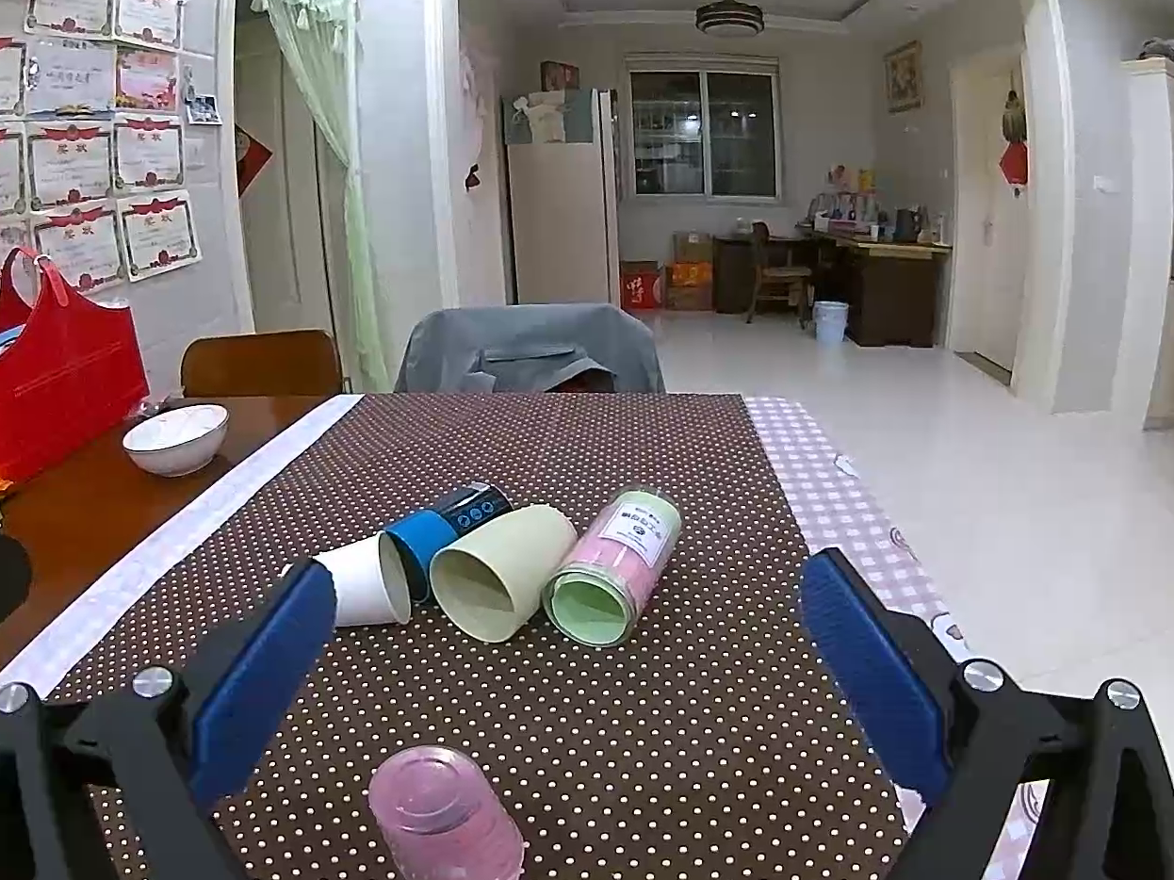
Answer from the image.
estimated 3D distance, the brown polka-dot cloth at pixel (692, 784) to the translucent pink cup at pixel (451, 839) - 146 mm
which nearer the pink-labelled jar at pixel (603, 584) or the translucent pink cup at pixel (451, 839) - The translucent pink cup
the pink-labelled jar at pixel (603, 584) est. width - 63 mm
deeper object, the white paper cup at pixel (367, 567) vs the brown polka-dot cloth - The white paper cup
